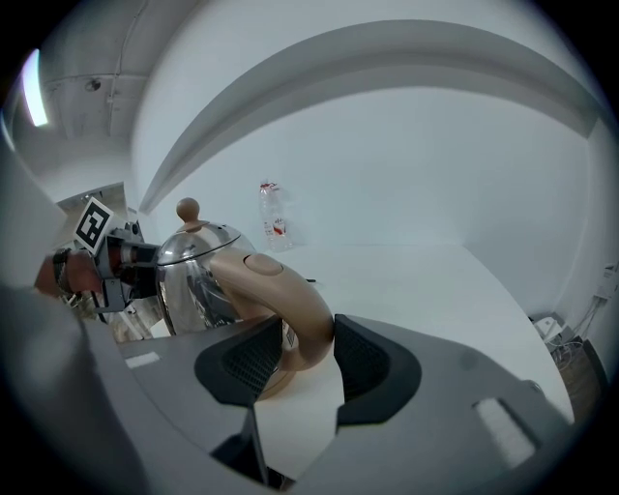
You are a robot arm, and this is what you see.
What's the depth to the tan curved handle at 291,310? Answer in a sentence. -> The tan curved handle at 291,310 sits 0.083m from the camera.
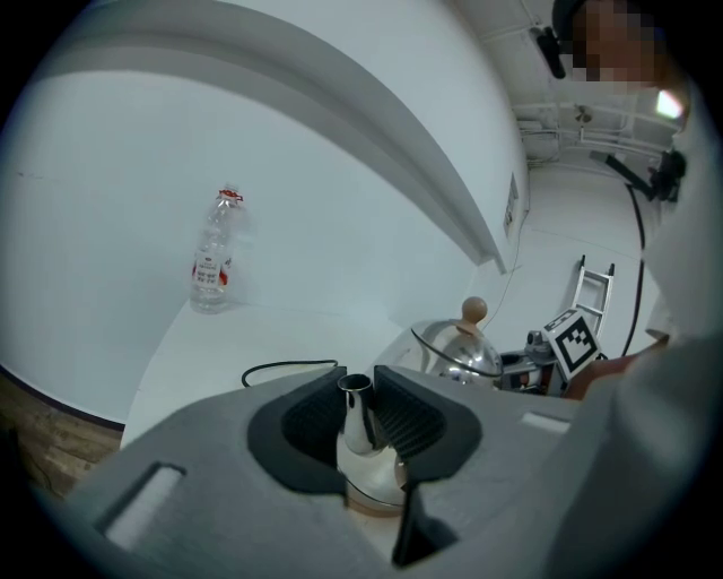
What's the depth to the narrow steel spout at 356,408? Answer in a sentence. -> The narrow steel spout at 356,408 sits 0.093m from the camera.
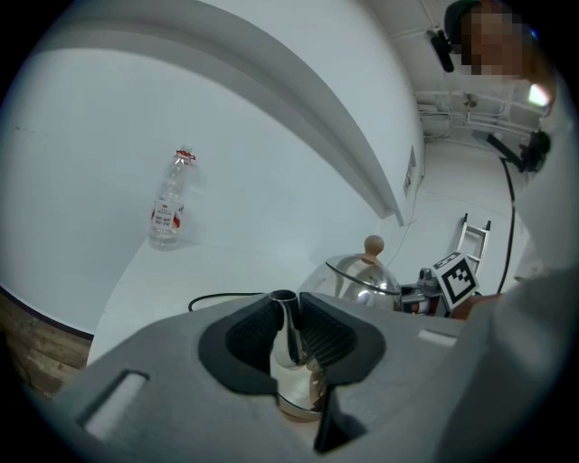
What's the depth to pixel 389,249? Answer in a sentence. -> Pixel 389,249 sits 1.604m from the camera.
